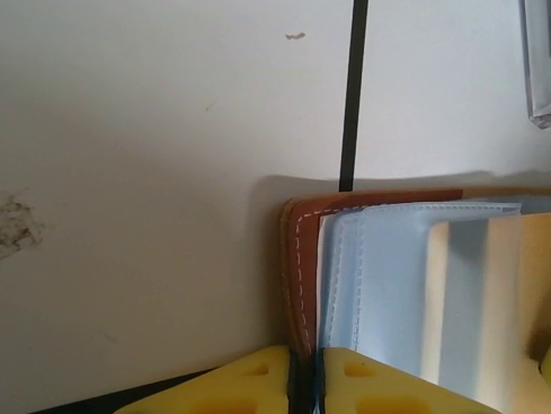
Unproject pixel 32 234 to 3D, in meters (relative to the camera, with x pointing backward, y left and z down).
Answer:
(-0.067, 0.036, 0.004)

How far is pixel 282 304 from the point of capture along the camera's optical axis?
9.3 centimetres

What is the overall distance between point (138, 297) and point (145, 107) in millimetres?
32

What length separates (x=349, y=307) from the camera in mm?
93

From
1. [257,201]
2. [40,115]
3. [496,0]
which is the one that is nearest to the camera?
[40,115]

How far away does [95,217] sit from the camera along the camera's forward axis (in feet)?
0.23

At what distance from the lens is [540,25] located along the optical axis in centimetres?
12.5

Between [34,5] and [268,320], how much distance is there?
67 mm

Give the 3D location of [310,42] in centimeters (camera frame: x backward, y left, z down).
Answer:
(-8.6, -0.7, -3.2)

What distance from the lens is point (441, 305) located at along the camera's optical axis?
0.11 meters

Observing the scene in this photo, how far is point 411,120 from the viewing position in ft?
0.34

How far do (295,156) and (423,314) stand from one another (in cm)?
4.9

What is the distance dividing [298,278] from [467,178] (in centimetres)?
6.2

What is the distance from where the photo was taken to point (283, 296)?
8.8 centimetres

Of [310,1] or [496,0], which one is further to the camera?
[496,0]

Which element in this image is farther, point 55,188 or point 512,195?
point 512,195

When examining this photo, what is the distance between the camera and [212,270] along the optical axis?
8.4cm
